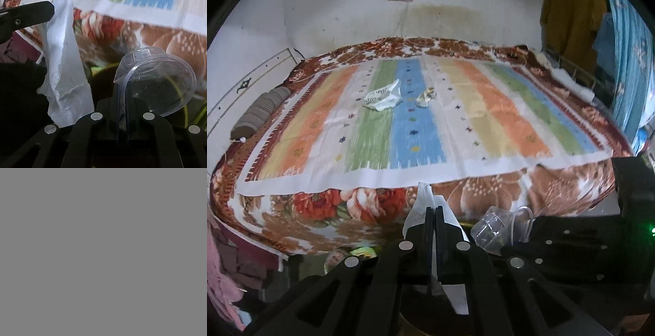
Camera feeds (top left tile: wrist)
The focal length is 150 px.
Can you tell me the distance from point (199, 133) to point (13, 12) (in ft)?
0.47

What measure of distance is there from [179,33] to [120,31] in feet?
0.40

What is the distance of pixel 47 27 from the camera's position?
0.12m

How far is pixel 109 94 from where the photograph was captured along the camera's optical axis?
0.40 metres

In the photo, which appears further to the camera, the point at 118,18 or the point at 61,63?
the point at 118,18

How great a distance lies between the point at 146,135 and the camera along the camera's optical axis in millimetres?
75

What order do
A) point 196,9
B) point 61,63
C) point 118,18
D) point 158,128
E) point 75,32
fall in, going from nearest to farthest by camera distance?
point 158,128
point 61,63
point 196,9
point 118,18
point 75,32

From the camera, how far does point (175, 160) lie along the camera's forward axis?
0.05m

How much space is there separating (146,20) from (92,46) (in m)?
0.18

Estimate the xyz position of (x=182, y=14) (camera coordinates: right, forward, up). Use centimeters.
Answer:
(15.4, 23.3, 13.0)

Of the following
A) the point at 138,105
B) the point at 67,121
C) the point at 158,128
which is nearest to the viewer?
the point at 158,128

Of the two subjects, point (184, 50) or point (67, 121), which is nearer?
point (67, 121)

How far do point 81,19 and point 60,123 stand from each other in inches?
11.25

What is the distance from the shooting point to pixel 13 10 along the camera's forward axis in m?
0.09

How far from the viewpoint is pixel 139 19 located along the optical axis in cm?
27.3

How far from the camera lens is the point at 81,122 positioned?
0.267 feet

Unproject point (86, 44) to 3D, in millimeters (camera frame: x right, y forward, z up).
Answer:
(-50, 422, 114)

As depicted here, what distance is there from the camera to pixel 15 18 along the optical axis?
8.9cm

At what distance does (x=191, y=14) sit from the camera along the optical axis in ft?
0.74

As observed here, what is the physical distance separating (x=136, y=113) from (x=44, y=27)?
108mm

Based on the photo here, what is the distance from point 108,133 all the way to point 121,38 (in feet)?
0.83

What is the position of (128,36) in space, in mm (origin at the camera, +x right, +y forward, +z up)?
(50, 287, 96)

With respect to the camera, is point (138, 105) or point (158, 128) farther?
point (138, 105)
